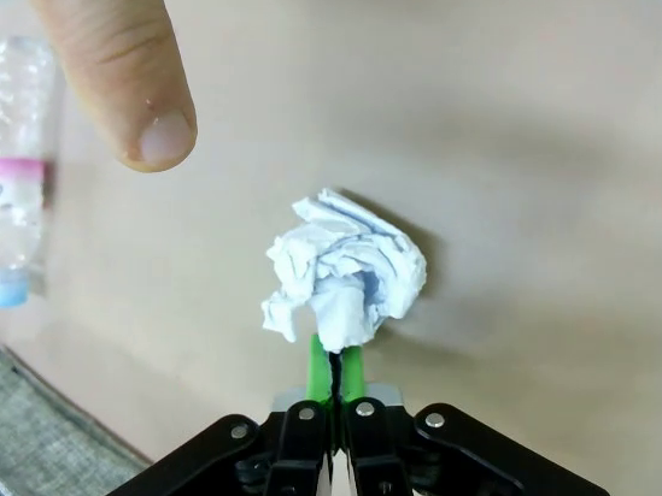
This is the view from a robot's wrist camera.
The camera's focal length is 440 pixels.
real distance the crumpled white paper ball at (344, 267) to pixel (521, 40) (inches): 4.1
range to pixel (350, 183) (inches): 6.5
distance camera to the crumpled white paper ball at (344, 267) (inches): 5.6
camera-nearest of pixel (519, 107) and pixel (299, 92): pixel (519, 107)
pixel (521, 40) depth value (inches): 5.3
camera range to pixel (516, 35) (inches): 5.4
